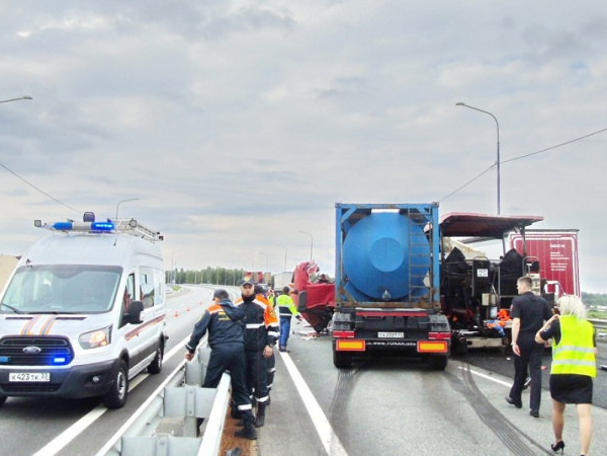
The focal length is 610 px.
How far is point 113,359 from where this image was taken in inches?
296

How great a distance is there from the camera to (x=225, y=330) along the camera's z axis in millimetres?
6755

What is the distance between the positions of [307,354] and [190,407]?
9799mm

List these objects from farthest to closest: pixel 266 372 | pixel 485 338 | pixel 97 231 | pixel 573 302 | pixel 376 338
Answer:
1. pixel 485 338
2. pixel 376 338
3. pixel 97 231
4. pixel 266 372
5. pixel 573 302

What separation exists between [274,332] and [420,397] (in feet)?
9.41

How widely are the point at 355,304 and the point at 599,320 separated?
10002 mm

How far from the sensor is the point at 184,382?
715 cm

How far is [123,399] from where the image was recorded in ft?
26.4

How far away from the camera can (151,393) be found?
906 cm

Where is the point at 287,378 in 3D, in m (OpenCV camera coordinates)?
(-0.29, 2.77, 11.18)

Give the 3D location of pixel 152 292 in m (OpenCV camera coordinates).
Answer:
(-2.64, 1.12, 10.47)

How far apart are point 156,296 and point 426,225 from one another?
5.82 metres

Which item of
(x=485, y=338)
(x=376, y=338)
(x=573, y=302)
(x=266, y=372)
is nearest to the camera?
(x=573, y=302)

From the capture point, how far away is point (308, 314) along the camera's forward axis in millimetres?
18041

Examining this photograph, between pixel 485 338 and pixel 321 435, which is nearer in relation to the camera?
pixel 321 435

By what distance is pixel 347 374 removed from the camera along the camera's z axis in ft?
38.5

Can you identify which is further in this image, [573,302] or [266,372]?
[266,372]

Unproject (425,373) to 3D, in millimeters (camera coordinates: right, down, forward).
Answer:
(2369, 2829, 11944)

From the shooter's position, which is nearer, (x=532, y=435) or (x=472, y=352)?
(x=532, y=435)

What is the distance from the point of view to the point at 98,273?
27.8ft

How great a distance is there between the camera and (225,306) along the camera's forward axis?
6829 millimetres

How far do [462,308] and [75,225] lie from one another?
9.91m

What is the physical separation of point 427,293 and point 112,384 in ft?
22.9
